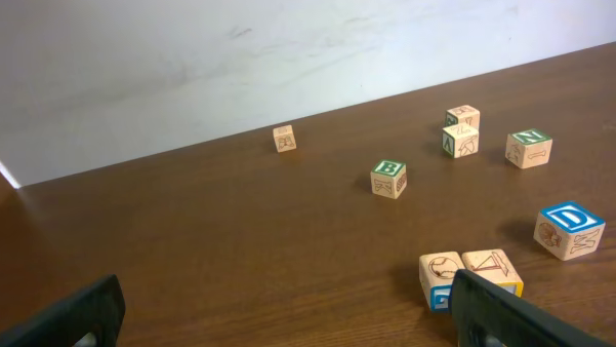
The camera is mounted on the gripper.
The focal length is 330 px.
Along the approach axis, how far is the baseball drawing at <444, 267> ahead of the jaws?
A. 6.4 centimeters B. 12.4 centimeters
B

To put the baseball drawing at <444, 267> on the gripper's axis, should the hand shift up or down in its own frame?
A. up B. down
B

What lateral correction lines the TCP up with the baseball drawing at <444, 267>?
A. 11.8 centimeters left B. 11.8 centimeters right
B

